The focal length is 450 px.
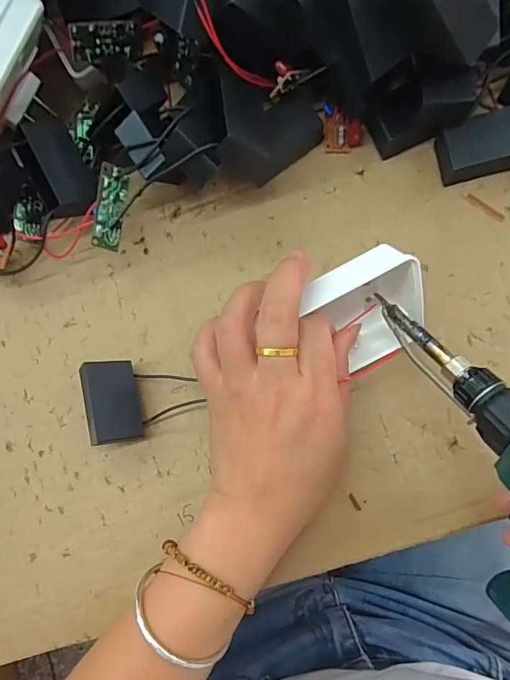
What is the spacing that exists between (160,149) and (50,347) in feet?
0.44

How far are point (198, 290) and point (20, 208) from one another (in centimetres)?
12.2

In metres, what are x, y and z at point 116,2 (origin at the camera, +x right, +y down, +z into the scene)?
(-0.086, -0.199, 0.318)

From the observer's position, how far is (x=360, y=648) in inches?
12.13

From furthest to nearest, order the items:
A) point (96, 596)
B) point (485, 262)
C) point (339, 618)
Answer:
point (339, 618)
point (485, 262)
point (96, 596)

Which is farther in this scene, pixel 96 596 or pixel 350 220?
pixel 350 220

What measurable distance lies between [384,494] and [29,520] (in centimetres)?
22.1

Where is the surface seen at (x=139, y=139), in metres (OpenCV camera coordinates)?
(-0.063, -0.103, 0.265)

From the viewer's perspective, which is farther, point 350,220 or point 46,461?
point 350,220

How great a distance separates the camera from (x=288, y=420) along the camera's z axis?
8.11 inches

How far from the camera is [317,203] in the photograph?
30.4 cm

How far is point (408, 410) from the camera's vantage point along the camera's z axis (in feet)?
0.88

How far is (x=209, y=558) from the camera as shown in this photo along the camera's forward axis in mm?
211

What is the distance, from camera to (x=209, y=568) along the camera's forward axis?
208mm

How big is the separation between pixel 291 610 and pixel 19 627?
0.23 metres

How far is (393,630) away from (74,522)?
0.853 ft

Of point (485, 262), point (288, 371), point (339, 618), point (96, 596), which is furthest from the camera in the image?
point (339, 618)

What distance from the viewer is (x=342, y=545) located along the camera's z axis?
250 mm

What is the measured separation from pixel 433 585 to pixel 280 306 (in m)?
0.34

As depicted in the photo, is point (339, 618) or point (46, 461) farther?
point (339, 618)

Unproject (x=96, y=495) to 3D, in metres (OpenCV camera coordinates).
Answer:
(-0.100, 0.099, 0.263)

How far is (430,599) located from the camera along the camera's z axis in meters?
0.37

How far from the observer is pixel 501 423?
191 millimetres
